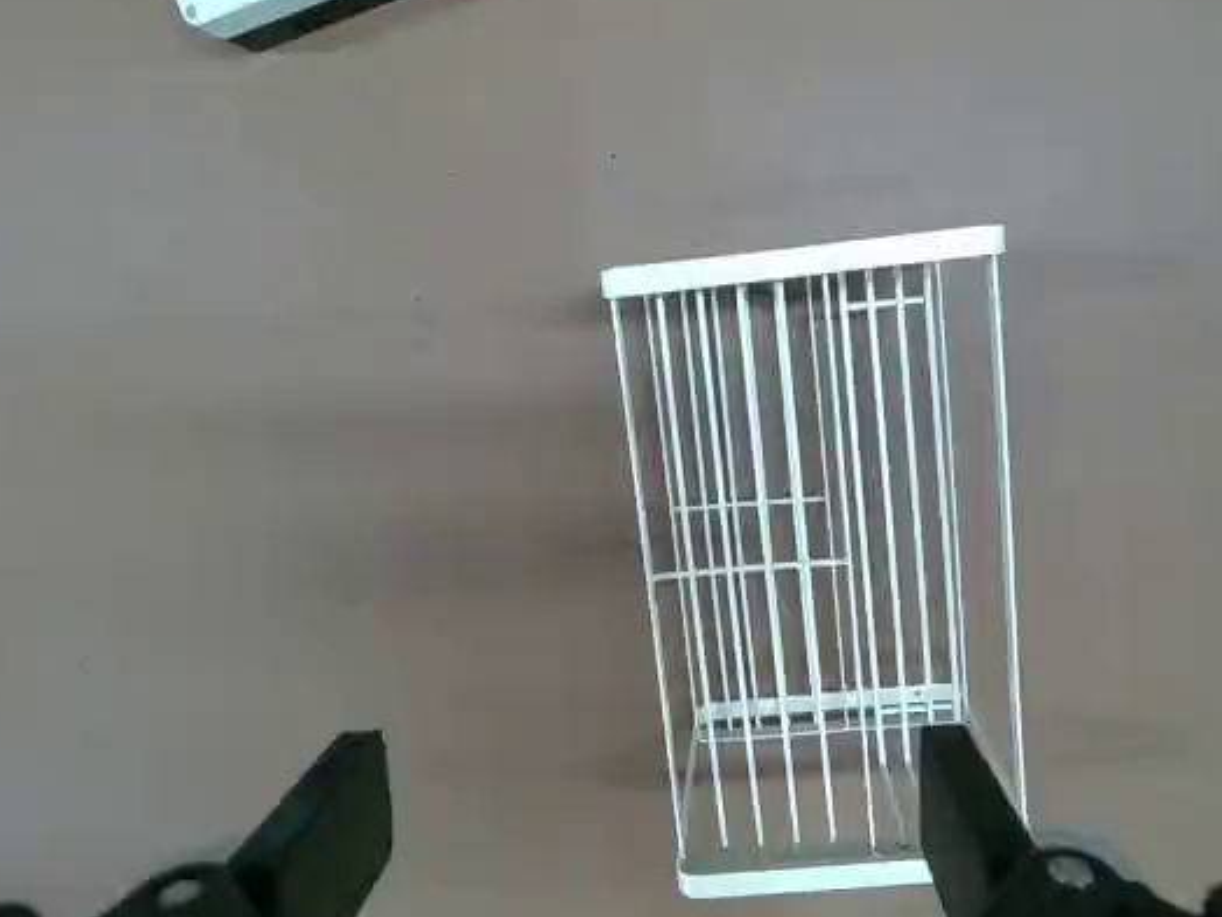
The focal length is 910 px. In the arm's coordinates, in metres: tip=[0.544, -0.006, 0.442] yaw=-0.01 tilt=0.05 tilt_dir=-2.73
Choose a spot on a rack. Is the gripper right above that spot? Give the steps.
Rack: pixel (815, 556)
Going straight down, the gripper lands at: (734, 410)
Gap right in the image ≈ 0.053 m
Gap up in the image ≈ -0.098 m
Image right, in the arm's axes = (cos(yaw), sin(yaw)) = (cos(-0.01), sin(-0.01)) = (1.000, -0.010)
Image up, in the arm's axes = (-sin(yaw), cos(yaw)) = (0.010, 1.000)
Move = gap right * image right + gap up * image up = 0.053 * (1.000, -0.010) + (-0.098) * (0.010, 1.000) = (0.052, -0.099) m
Target = tip + move = (0.544, -0.006) + (0.052, -0.099) = (0.596, -0.105) m
Length of the move = sqrt(0.052^2 + (-0.099)^2) = 0.112 m
Lined up (within 0.02 m)? 0.112 >= 0.02, so no
